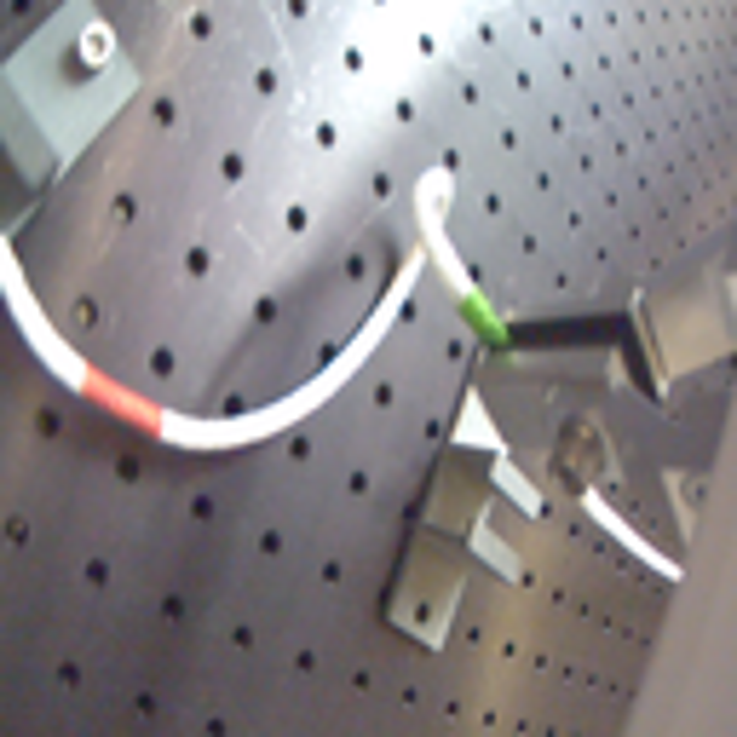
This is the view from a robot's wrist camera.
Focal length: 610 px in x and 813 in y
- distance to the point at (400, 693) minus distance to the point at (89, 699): 6.3 centimeters
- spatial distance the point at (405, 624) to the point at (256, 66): 15.1 centimeters
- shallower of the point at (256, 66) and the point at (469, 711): the point at (256, 66)
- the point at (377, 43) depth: 20.2 centimeters
